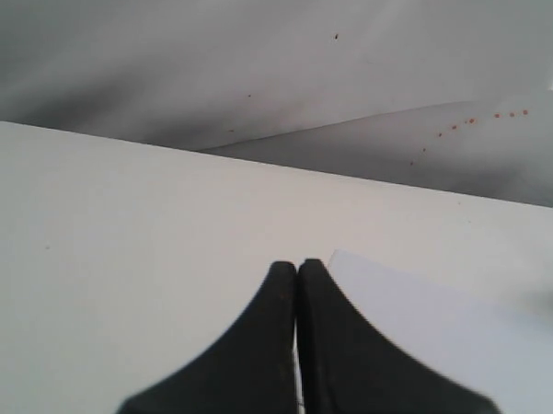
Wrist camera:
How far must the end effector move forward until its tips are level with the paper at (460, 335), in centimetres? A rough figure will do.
29 centimetres
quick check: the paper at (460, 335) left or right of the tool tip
Right
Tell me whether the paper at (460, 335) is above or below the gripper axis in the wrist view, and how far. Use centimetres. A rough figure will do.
Down by 24 centimetres
